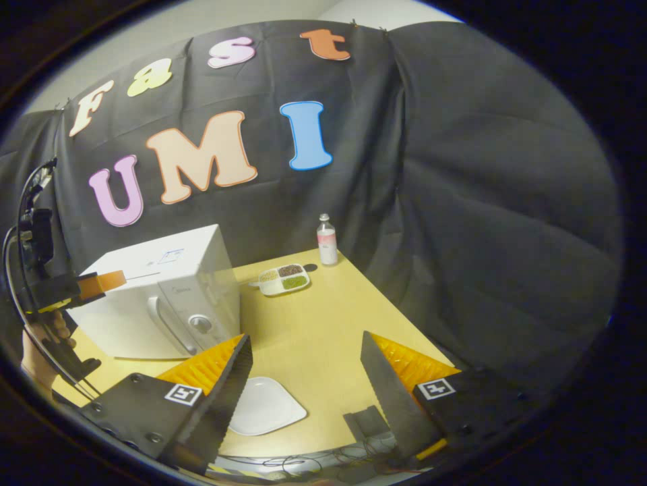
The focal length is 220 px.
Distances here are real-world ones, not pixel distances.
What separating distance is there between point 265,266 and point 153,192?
1.786 feet

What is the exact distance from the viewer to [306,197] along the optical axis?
2.597ft

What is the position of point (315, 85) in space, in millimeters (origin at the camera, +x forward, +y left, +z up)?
(628, 9, 702)

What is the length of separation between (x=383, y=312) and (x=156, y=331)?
1.711 ft

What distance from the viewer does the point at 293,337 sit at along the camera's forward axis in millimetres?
440

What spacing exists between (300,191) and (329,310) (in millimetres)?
491

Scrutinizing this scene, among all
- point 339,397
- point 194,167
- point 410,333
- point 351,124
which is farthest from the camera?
point 351,124

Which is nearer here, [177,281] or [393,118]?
[177,281]

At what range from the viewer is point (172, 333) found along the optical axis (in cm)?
30.2

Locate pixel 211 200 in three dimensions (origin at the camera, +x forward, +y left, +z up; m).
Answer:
(0.678, 0.393, 0.176)

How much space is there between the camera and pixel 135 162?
511 millimetres

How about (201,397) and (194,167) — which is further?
(194,167)

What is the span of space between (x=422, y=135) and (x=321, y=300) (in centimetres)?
76.1

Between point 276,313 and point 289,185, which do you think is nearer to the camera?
point 276,313

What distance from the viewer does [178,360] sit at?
1.189 ft

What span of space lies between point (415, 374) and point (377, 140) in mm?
888

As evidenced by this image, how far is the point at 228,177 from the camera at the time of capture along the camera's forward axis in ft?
2.198

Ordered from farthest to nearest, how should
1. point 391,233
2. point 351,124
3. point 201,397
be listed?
1. point 391,233
2. point 351,124
3. point 201,397

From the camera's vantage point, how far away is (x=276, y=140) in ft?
2.205

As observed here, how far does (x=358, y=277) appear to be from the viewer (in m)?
0.650

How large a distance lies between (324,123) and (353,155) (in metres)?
0.178

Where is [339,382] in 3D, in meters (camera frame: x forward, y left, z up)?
(0.315, -0.036, -0.287)

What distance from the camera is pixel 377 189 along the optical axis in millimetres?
844
